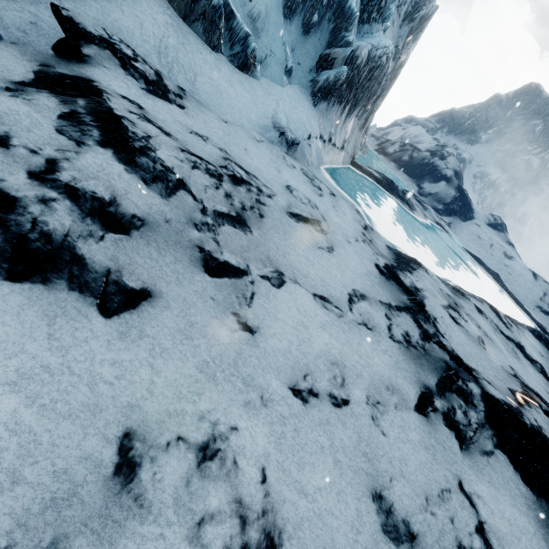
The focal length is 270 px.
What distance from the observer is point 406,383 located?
4.99 m

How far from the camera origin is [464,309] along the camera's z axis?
9.48m

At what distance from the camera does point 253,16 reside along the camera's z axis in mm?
10484

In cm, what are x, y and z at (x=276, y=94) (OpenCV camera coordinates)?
(9, -745, 1138)

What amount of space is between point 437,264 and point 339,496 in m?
17.3

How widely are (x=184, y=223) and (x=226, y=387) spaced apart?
2.40 m

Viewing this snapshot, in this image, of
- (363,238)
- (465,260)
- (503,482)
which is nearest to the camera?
(503,482)

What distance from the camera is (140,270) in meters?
3.31

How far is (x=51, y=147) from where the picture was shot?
3.49 meters

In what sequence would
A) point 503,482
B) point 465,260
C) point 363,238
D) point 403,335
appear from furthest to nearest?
point 465,260 > point 363,238 > point 403,335 > point 503,482

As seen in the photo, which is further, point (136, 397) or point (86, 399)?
point (136, 397)

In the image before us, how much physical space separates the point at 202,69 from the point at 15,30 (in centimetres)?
475

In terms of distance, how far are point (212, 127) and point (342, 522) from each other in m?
8.32

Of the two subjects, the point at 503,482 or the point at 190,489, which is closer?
the point at 190,489

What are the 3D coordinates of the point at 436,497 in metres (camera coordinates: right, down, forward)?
(2.18, 3.01, 3.69)

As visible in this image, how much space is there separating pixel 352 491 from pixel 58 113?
636 centimetres

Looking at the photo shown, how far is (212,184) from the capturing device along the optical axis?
502 centimetres

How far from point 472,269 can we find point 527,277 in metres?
13.6

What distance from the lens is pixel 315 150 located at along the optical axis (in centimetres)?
1318

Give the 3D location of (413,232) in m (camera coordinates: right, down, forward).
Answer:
(9.50, -2.85, 18.83)

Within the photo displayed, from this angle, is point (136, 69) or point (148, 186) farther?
point (136, 69)

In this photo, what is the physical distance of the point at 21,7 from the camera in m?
5.01

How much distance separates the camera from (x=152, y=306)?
3.16 m
